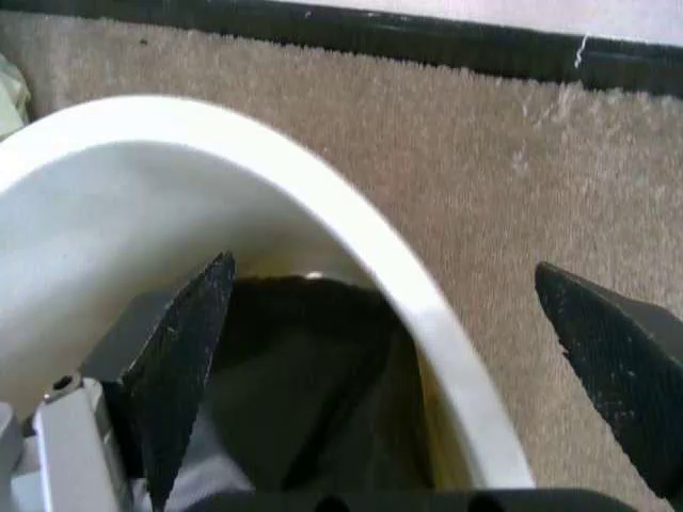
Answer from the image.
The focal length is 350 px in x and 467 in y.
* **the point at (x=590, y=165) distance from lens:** 12.8 inches
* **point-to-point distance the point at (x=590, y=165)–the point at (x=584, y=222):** 1.6 inches
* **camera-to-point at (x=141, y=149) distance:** 4.3 inches
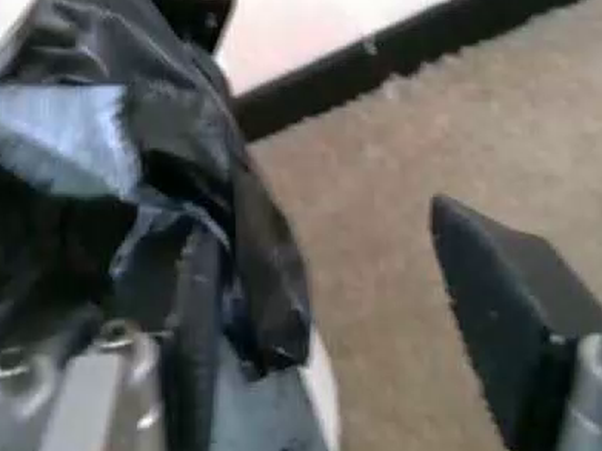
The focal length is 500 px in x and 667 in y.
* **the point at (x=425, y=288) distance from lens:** 16.5 inches
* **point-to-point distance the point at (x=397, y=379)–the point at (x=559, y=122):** 8.5 inches
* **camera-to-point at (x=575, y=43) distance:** 18.3 inches
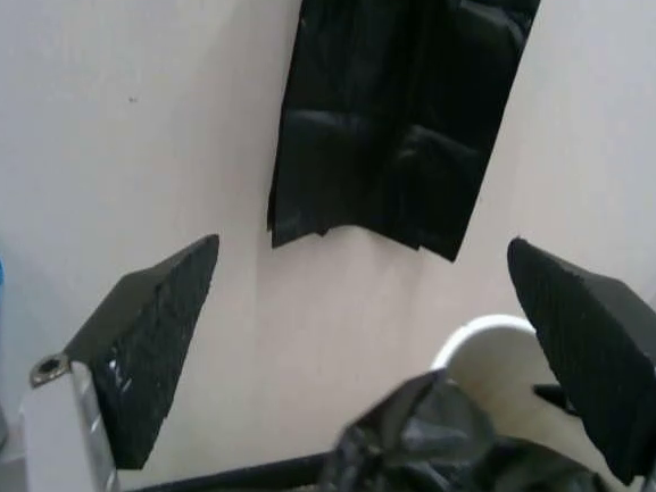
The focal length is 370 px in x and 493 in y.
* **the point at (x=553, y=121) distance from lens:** 22.9 inches
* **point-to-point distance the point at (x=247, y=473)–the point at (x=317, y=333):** 9.0 inches
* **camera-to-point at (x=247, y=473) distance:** 24.6 inches
